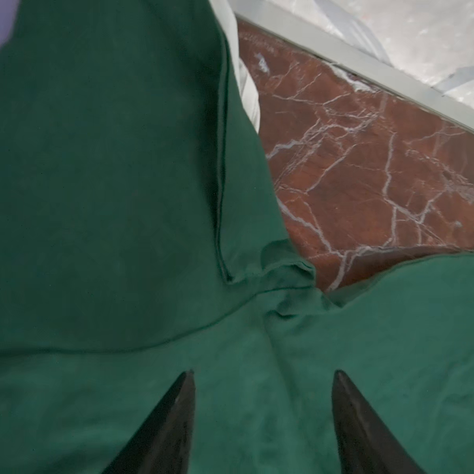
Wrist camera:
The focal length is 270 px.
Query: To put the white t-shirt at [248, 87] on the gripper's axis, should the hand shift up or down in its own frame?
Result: Up.
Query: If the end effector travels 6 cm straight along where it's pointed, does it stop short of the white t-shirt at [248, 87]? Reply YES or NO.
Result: YES.
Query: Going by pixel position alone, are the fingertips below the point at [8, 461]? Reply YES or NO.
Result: NO.
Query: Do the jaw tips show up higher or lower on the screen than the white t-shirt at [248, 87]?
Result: Lower.
